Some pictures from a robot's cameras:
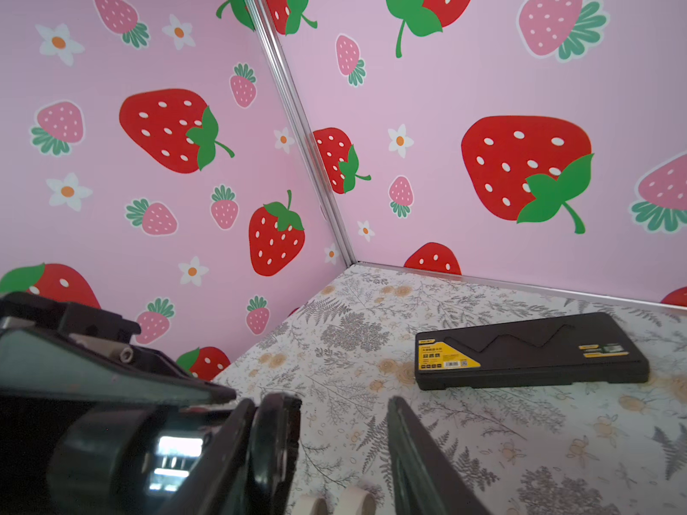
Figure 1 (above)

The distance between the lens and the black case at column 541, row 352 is 38.5 cm.
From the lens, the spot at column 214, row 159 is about 65.4 cm away.
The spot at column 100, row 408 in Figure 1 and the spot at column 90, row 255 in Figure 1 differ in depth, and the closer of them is the spot at column 100, row 408 in Figure 1.
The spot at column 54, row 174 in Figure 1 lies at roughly 47.9 cm from the camera.
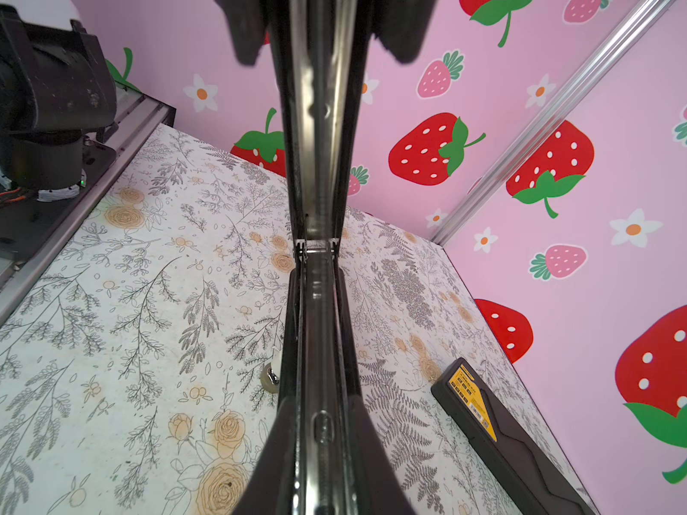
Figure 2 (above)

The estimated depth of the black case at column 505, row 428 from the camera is 40.7 cm.
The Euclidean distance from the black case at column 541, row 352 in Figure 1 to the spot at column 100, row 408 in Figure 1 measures 44.5 cm.
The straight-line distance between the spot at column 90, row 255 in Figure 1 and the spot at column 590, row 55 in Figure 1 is 83.3 cm.
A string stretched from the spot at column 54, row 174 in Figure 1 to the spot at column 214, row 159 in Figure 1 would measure 29.0 cm.
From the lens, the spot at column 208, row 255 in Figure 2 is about 35.5 cm away.
